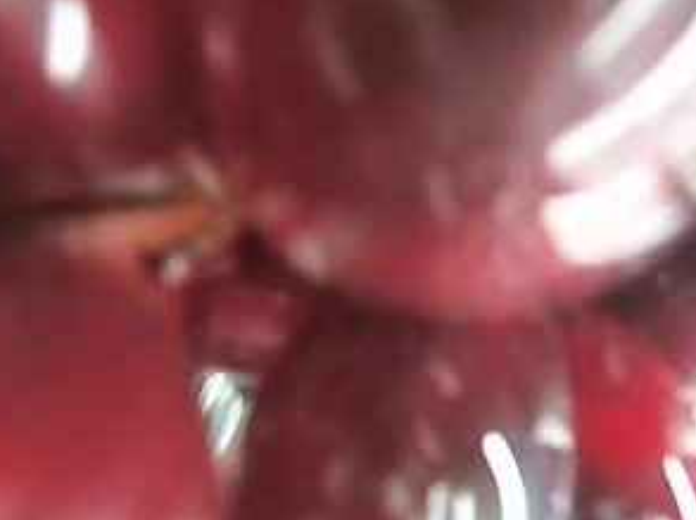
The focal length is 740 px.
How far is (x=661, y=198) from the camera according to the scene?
0.245ft

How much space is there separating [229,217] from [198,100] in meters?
0.019

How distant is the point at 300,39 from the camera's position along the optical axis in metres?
0.070

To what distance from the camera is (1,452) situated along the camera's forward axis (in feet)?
0.211

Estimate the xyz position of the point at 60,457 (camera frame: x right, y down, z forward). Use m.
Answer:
(-0.025, 0.017, 0.067)

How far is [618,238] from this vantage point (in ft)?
0.253

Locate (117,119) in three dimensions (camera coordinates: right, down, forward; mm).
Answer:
(-22, -13, 77)

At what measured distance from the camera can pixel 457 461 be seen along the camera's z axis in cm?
8.0

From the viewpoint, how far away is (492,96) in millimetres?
69

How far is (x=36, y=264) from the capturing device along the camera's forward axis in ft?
0.267

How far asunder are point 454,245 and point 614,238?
0.018 meters

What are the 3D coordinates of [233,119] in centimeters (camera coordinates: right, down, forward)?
(-1.1, -1.4, 7.7)

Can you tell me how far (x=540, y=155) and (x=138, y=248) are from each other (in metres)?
0.050

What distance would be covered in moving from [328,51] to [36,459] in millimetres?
43

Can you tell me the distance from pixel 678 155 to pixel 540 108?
0.016m

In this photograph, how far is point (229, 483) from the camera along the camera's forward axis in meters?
0.085

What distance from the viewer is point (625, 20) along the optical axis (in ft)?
0.214
